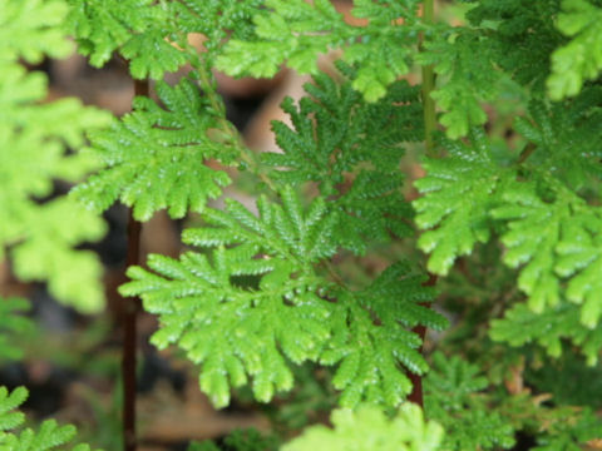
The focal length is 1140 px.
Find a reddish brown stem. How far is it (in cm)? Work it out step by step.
Position in the image: (414, 376)
Endpoints: (414, 402), (429, 274)
Size in the image = √((429 - 414)² + (402 - 274)²) = 129 px
Real size ≈ 3.0 cm
Depth = focal length · real size / size in the image = 1140 · 3.0 / 129 = 26.5 cm
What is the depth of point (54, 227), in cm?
19.4
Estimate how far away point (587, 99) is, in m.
0.239
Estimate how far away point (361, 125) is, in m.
0.269
